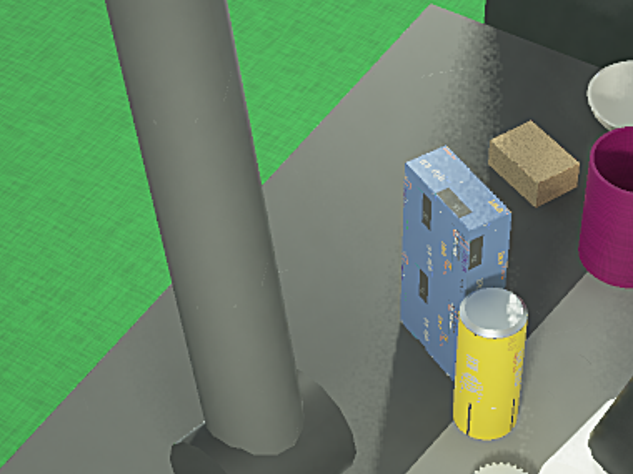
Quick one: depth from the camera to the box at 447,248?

I'd say 1.45 m.

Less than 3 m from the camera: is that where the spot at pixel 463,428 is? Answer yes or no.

yes

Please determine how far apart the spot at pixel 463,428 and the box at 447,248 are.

I get 0.15 m.

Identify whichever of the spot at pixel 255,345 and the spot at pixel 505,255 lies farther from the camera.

The spot at pixel 505,255 is further.

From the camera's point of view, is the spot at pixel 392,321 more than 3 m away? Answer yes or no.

no

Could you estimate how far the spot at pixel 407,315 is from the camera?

Close to 1.58 m.

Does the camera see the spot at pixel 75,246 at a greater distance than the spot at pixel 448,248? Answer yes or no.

yes

